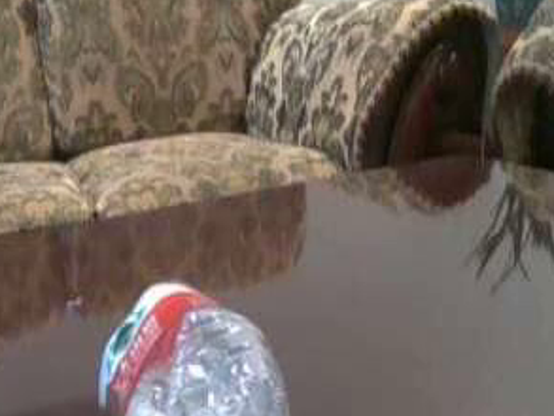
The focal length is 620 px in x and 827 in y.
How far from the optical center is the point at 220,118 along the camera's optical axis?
1.696m

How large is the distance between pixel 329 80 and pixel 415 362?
3.482ft

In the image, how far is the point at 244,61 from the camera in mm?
1725

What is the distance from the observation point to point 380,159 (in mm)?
1274

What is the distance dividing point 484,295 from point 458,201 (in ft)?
0.801

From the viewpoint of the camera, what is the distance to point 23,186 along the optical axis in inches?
43.44

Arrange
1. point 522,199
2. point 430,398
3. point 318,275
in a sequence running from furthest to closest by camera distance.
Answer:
point 522,199, point 318,275, point 430,398

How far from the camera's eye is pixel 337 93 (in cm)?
133.2

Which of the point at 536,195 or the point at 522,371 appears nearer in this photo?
the point at 522,371

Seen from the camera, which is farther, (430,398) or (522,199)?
(522,199)

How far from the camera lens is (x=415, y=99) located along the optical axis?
130.1 cm

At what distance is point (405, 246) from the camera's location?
527mm

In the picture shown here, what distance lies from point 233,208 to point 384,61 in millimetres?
660

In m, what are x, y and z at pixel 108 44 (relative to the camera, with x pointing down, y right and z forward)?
(-0.313, -0.432, 1.575)

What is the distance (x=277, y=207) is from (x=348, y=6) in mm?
883

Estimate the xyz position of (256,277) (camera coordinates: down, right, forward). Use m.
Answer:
(0.040, -0.017, 0.473)

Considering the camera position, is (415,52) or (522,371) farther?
(415,52)

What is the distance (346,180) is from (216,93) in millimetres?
956

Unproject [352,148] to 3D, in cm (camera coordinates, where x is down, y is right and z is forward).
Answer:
(-8.2, 13.9, 124.7)

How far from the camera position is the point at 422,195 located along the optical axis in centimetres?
69.0

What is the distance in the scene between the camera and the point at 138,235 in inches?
22.95

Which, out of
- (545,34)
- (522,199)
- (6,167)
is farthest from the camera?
(6,167)

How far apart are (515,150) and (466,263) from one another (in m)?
0.875
